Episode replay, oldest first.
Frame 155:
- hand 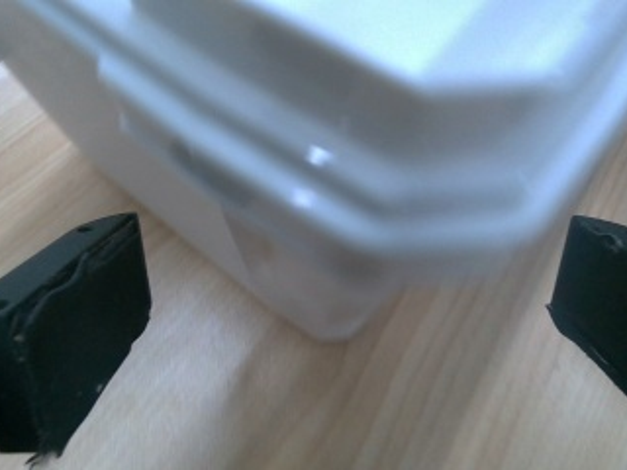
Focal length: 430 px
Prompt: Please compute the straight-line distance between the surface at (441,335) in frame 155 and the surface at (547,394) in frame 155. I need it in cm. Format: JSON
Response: {"answer_cm": 4.7}

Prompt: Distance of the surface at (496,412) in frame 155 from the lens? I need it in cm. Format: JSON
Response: {"answer_cm": 16.2}

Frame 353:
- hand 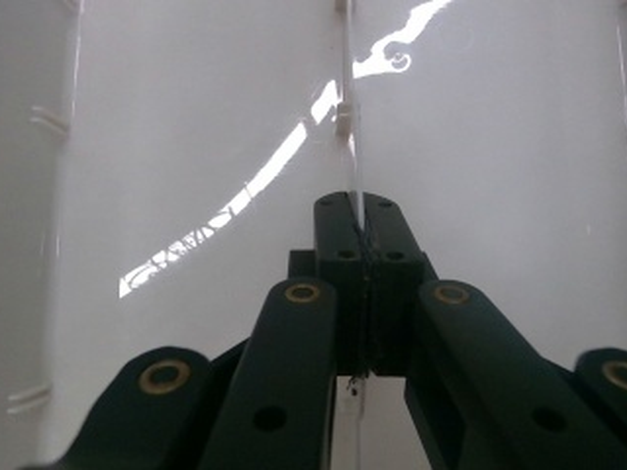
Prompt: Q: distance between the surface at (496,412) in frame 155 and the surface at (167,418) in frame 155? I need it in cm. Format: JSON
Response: {"answer_cm": 12.4}

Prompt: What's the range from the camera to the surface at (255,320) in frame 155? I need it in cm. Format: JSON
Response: {"answer_cm": 17.2}

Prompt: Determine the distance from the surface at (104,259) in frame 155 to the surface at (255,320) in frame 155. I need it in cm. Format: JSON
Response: {"answer_cm": 10.2}

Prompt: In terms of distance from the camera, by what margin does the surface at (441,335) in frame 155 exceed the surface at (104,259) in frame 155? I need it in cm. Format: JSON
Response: {"answer_cm": 9.7}

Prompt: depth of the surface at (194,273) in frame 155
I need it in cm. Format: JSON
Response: {"answer_cm": 17.8}

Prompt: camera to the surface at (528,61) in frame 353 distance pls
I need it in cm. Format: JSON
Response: {"answer_cm": 17.8}

